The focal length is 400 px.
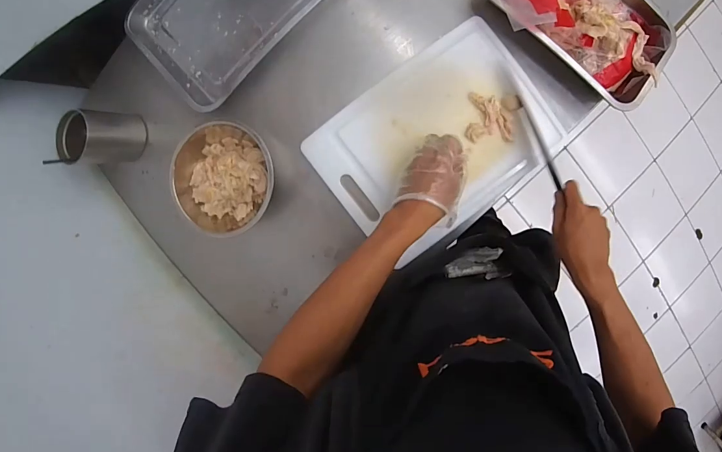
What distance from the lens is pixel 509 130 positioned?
22.03 inches

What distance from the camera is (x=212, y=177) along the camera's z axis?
0.579 meters

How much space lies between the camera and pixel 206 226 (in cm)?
61.7

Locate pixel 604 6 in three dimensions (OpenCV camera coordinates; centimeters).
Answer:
(38.6, -36.4, 48.8)

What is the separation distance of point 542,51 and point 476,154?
21.0cm

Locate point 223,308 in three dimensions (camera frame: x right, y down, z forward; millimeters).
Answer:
(-255, 149, 693)

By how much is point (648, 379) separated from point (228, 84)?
0.729 meters

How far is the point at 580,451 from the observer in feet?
0.625

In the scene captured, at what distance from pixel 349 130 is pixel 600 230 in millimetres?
391

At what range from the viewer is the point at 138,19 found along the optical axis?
1.867 feet

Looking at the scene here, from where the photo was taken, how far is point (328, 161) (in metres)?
0.605

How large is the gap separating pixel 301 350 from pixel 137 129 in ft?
1.737

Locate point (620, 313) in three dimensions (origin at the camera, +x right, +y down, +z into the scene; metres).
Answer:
(0.315, 0.108, 0.405)

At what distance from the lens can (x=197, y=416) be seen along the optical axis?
0.330m

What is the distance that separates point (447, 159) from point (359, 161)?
0.147m

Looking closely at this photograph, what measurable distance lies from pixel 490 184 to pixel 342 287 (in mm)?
296

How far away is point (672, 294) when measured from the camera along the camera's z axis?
1.379m

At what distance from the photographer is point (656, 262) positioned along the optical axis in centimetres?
136.6
